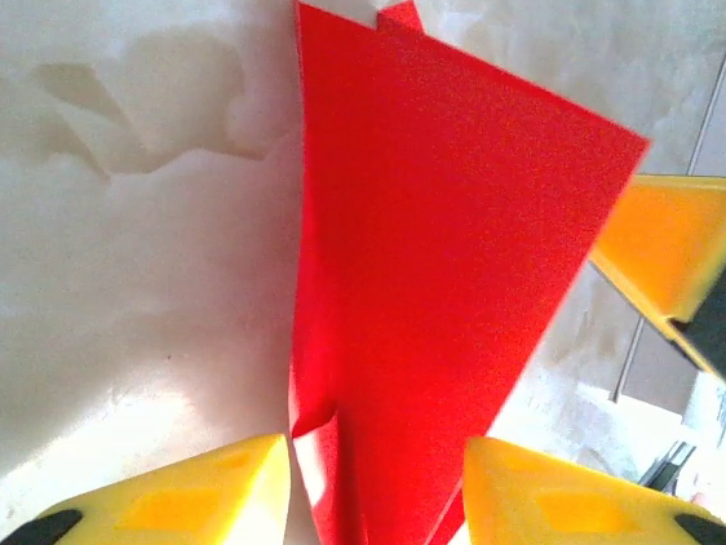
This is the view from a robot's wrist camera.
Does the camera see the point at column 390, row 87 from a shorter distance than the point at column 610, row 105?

Yes.

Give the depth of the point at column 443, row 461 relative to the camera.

~120 mm.

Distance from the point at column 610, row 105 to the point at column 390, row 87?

~189 mm.

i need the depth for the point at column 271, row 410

~136 mm.

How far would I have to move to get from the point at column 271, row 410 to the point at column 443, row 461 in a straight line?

~47 mm.

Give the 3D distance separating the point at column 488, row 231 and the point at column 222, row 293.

~62 mm.

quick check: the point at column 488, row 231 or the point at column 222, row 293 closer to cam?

The point at column 488, row 231.

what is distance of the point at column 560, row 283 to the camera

~93 mm.

